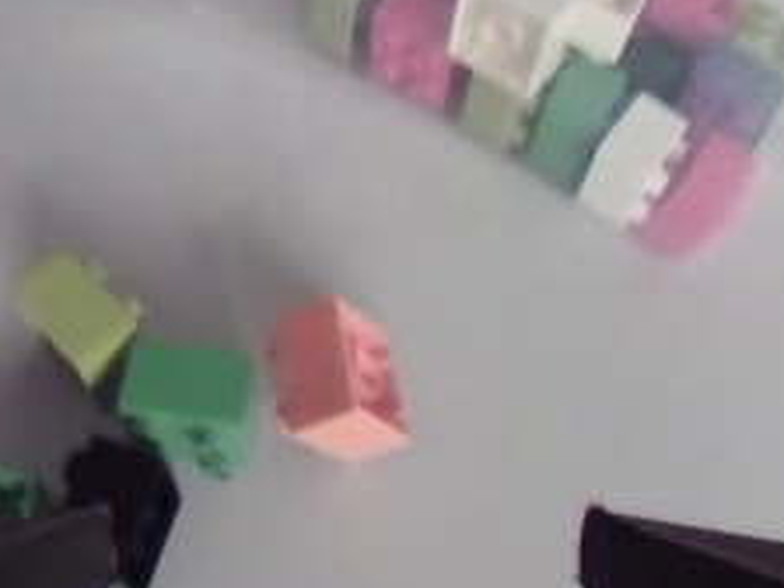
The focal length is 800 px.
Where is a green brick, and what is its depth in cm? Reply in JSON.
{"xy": [190, 383], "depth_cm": 18.7}
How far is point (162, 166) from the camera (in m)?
0.257
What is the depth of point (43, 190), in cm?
24.8
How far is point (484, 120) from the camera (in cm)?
26.2
